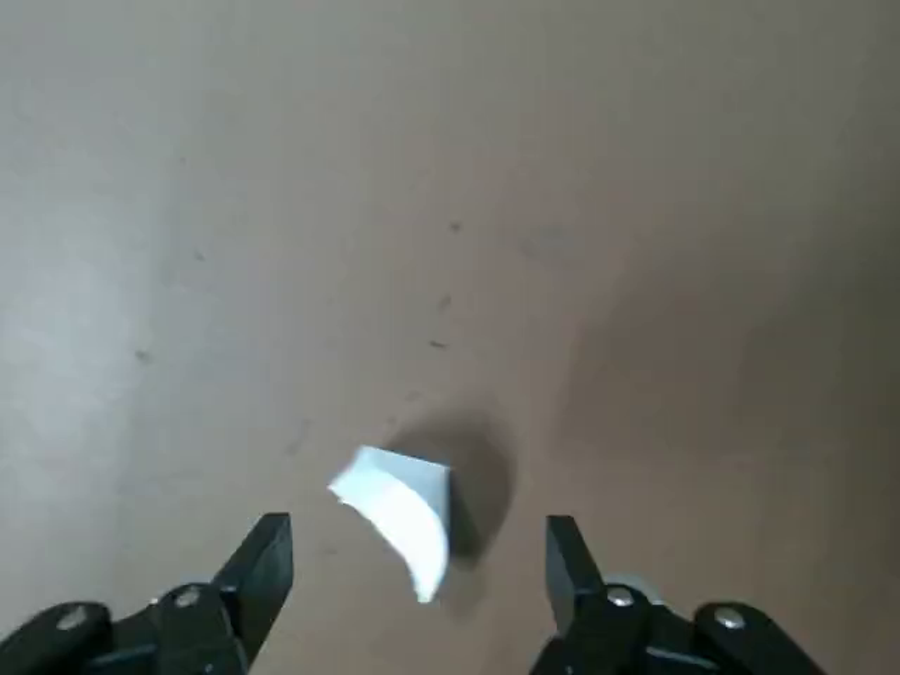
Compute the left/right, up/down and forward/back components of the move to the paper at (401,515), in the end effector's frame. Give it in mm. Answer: 14 to the left / 32 down / 80 forward
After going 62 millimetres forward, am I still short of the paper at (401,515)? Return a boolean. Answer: True
